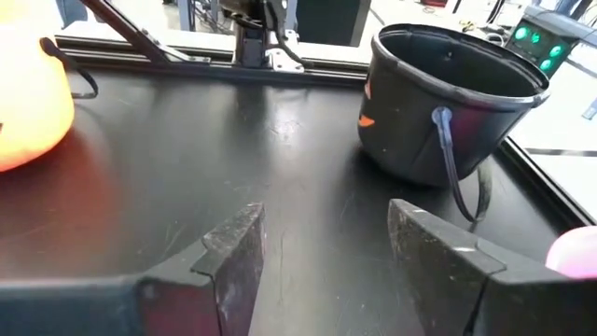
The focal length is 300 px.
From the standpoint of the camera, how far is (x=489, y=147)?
0.302 m

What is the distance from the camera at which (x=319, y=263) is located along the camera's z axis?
0.266 meters

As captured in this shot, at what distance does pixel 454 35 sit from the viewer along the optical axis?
372mm

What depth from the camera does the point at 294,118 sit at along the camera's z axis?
1.405 feet

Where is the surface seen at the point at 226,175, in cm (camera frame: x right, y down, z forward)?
(-7.7, 1.0, 32.9)

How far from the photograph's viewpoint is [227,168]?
1.105 ft

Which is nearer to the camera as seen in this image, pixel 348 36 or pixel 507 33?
pixel 348 36

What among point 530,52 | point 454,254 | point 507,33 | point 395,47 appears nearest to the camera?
point 454,254

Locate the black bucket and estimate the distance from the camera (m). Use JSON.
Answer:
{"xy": [448, 103], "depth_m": 0.258}

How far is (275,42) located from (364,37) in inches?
103.79

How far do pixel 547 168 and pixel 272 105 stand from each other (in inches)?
15.59

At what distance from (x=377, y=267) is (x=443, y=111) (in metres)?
0.148

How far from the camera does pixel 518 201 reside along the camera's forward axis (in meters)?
0.364

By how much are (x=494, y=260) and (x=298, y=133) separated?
0.347 m

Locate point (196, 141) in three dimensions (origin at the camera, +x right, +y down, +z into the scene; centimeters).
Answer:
(-12.1, -2.9, 36.3)

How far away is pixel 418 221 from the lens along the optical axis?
0.086 metres

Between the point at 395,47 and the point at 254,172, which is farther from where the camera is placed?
the point at 395,47

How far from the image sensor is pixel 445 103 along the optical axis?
0.849 feet
